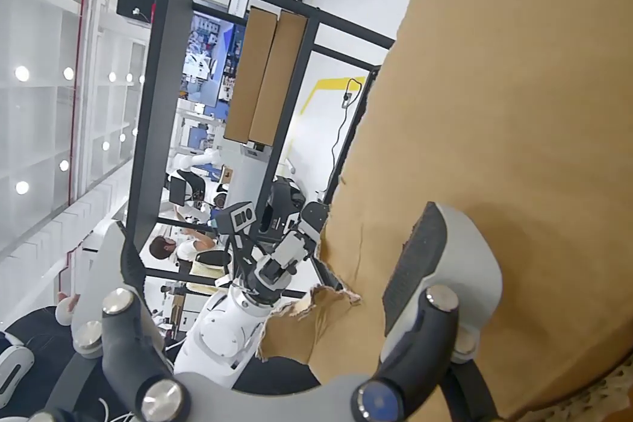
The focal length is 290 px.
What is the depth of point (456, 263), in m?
0.077
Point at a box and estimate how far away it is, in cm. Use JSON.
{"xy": [259, 29], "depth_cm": 66.8}
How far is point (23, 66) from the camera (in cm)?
367.4
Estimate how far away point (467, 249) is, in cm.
7.9
